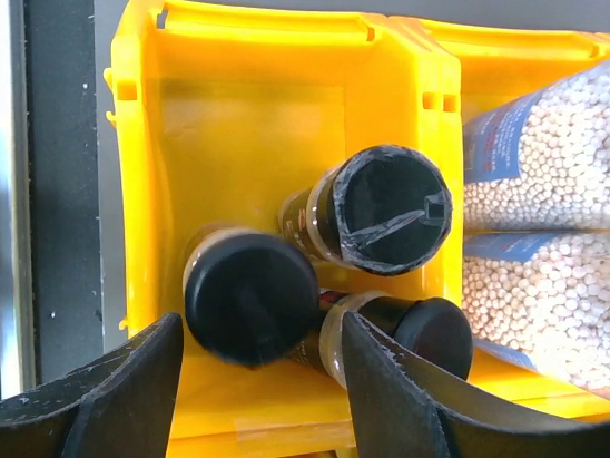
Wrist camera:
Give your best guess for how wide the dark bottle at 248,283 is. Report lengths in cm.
4 cm.

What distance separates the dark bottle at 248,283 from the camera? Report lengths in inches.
5 in.

